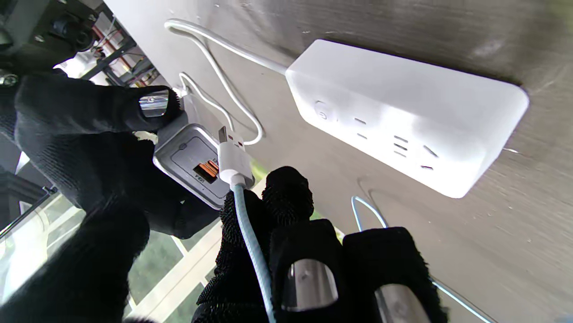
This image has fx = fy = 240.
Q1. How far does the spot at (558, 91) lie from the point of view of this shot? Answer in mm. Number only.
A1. 81

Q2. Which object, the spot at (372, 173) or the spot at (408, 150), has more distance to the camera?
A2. spot at (372, 173)

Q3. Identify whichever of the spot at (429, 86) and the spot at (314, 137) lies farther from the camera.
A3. spot at (314, 137)

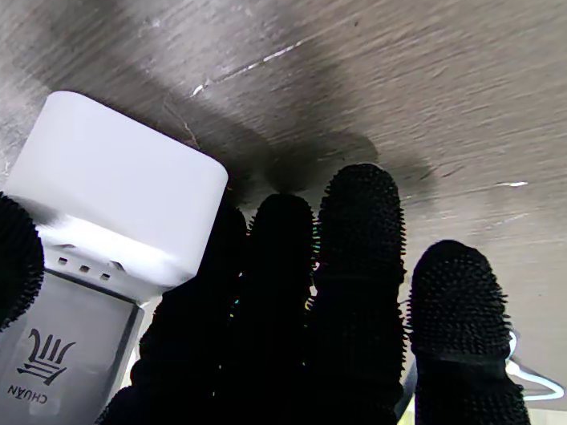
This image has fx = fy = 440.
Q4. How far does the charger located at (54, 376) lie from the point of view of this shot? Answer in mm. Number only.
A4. 99

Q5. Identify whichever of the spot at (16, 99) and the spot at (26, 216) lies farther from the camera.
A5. spot at (16, 99)

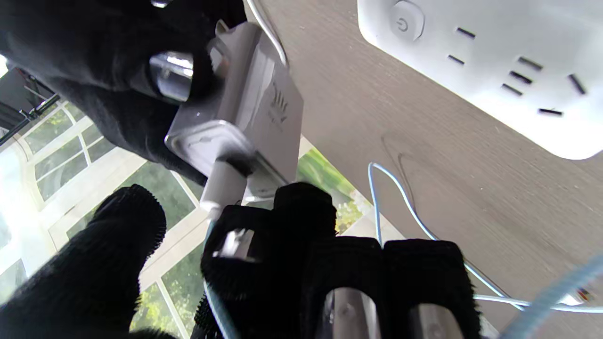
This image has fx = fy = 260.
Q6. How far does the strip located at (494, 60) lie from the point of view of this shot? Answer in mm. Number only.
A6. 86

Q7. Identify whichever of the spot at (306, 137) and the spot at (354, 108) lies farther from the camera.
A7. spot at (306, 137)

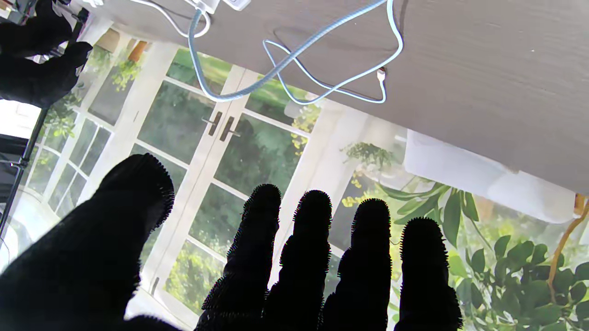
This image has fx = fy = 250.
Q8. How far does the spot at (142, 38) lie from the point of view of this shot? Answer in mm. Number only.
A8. 794

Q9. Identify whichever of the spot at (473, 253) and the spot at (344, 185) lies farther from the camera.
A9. spot at (344, 185)

